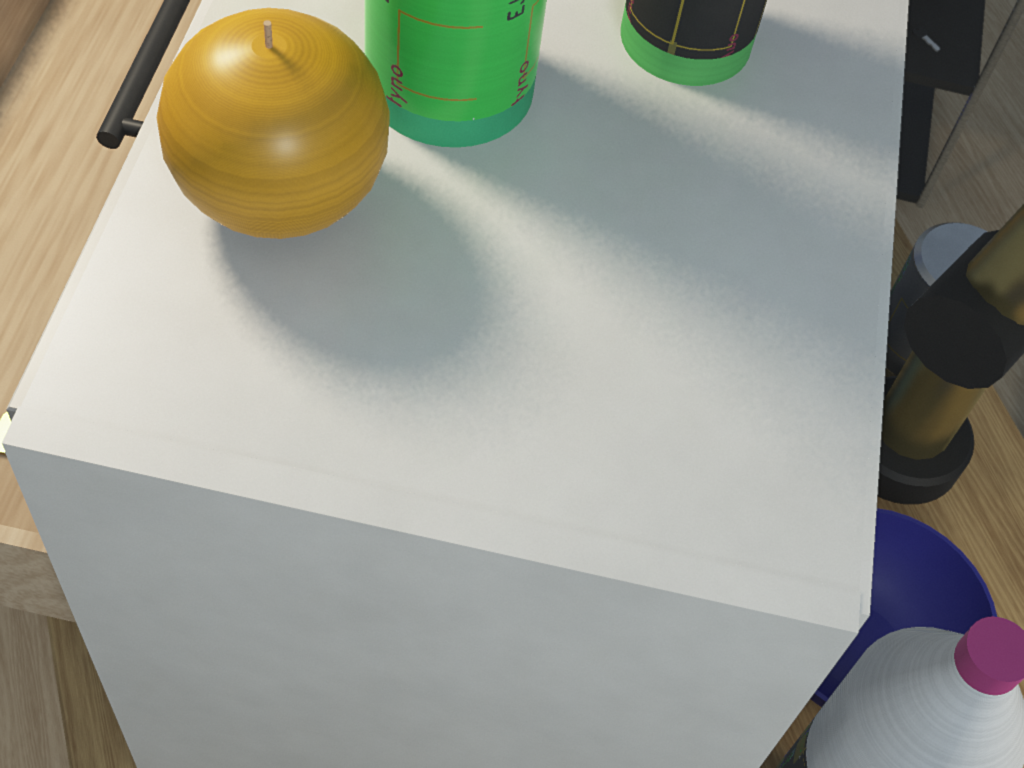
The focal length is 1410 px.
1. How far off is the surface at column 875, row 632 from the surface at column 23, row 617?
117.1 cm
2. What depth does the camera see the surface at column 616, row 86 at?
58.9 cm
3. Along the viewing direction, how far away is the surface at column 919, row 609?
94.9 cm
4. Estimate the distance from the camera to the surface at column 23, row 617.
174.7 cm
